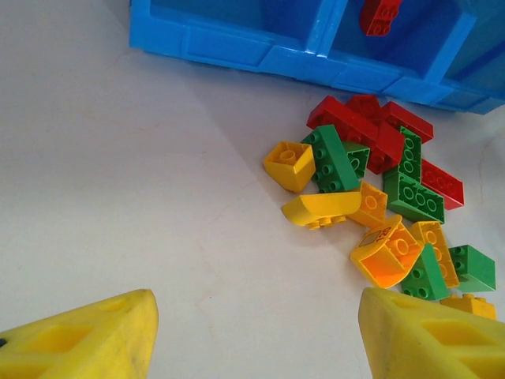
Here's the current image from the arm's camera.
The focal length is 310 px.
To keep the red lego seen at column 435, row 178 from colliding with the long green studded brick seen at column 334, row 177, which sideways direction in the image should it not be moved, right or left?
left

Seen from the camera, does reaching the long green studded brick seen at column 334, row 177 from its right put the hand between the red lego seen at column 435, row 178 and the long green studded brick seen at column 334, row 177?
yes

